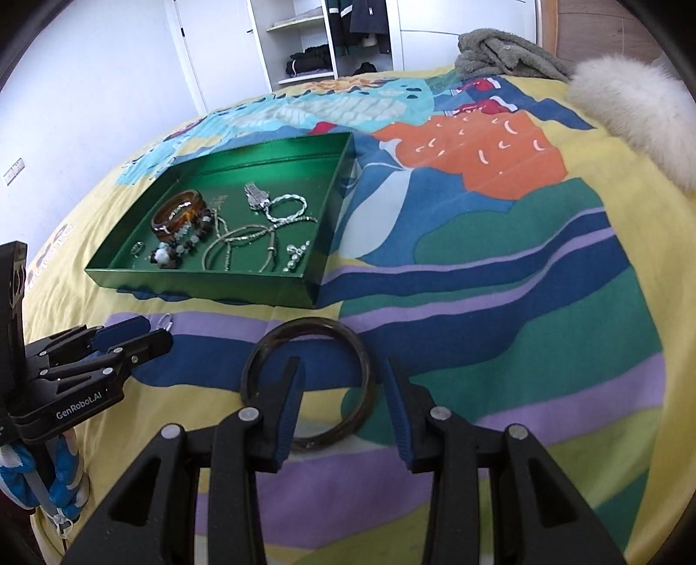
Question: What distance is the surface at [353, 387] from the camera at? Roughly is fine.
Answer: roughly 134 mm

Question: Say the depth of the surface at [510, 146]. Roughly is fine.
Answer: roughly 187 mm

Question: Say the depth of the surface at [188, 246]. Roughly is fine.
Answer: roughly 229 mm

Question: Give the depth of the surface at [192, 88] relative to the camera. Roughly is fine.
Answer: roughly 1602 mm

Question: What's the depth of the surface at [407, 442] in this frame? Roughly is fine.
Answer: roughly 70 mm

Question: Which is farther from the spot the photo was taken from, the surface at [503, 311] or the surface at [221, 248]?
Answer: the surface at [221, 248]

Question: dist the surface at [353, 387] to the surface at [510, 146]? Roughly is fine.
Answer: roughly 247 mm

